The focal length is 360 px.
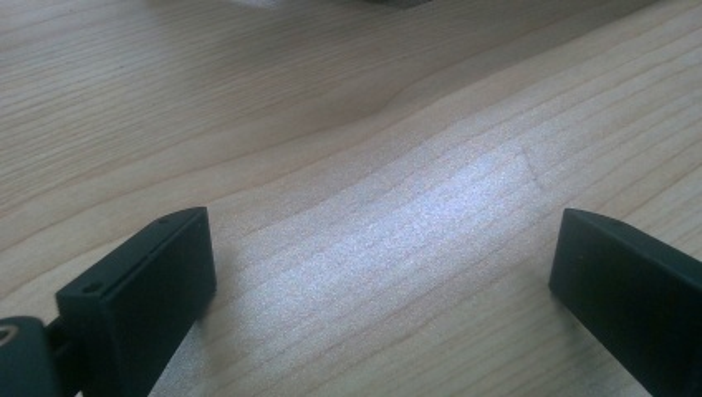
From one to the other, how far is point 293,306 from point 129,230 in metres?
0.066

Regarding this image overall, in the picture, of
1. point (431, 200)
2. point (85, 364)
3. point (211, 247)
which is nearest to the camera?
point (85, 364)

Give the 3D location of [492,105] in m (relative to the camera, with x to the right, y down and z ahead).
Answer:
(0.060, -0.040, 0.152)

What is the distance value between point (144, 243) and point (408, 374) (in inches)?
3.20

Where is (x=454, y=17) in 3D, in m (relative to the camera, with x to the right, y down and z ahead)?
(0.052, -0.091, 0.179)

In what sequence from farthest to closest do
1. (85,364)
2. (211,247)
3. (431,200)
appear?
(431,200)
(211,247)
(85,364)

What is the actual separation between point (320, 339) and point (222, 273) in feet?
0.132

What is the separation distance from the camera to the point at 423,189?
0.135 metres

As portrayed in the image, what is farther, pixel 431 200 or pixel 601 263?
pixel 431 200

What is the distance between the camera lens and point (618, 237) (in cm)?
7.4

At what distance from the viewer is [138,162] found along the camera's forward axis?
14.0 cm

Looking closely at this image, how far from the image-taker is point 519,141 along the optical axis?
0.144 metres

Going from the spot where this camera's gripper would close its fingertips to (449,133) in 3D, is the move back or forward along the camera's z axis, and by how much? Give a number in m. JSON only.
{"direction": "forward", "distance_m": 0.032}

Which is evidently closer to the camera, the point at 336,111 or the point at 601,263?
the point at 601,263

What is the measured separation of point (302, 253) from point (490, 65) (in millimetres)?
119

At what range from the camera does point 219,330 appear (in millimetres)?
101

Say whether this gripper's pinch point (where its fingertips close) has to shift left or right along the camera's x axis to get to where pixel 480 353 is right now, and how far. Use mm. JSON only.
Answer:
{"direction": "right", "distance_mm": 30}

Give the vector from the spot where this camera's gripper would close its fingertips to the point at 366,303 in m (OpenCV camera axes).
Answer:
(-0.004, 0.026, 0.003)

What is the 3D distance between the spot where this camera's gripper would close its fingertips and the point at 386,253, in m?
0.015

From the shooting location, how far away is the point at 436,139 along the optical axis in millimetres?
144

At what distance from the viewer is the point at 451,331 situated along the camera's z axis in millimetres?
113

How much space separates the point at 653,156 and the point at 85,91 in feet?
0.784

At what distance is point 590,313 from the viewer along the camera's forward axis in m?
0.081

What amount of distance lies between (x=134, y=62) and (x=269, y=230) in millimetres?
112

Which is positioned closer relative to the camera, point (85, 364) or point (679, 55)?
point (85, 364)

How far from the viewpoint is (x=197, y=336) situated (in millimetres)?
96

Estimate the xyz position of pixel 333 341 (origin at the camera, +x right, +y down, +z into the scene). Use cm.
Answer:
(-0.5, 4.4, 11.1)
